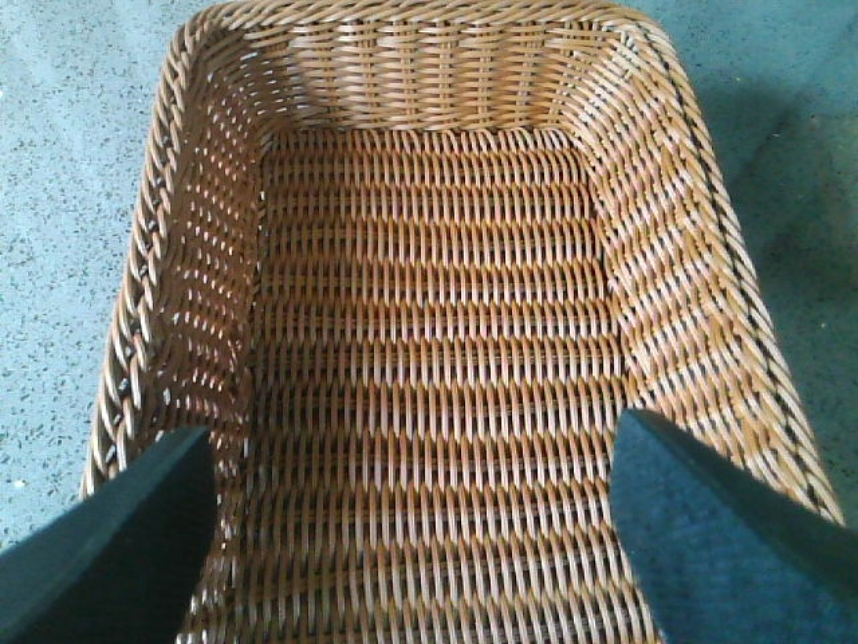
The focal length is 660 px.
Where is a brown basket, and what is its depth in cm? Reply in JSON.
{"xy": [436, 238], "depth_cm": 33.1}
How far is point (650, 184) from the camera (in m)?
0.311
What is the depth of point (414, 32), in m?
0.331
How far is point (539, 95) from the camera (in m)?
0.358
